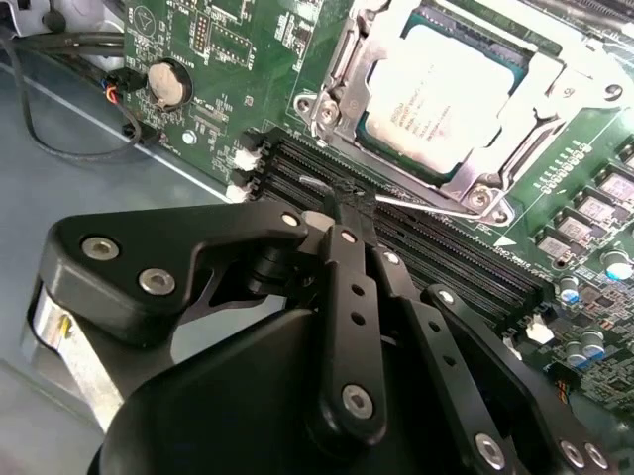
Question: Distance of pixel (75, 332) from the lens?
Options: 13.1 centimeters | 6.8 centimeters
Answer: 6.8 centimeters

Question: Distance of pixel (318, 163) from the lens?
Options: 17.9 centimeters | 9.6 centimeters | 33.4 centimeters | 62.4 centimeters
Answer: 17.9 centimeters

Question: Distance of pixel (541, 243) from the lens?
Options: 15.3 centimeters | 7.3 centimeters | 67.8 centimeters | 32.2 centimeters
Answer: 15.3 centimeters

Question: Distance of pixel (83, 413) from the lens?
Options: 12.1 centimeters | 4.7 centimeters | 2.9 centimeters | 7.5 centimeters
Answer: 12.1 centimeters

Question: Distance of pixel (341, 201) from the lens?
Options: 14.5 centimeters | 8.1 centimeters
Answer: 14.5 centimeters

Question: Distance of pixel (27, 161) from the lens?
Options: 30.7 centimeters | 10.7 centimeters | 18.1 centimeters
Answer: 18.1 centimeters

